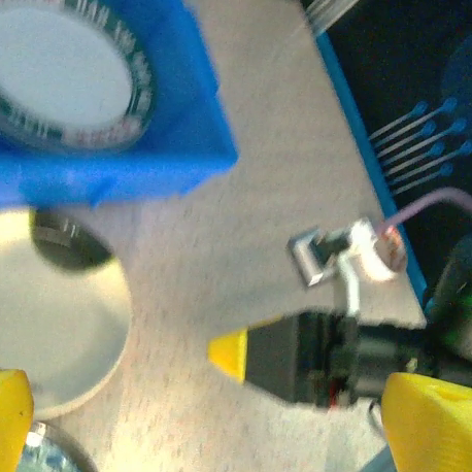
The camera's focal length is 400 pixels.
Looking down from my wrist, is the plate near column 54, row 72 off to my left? Yes.
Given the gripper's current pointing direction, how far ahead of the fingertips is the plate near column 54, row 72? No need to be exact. 32 cm.
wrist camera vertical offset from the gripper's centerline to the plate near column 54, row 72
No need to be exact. 5 cm up.
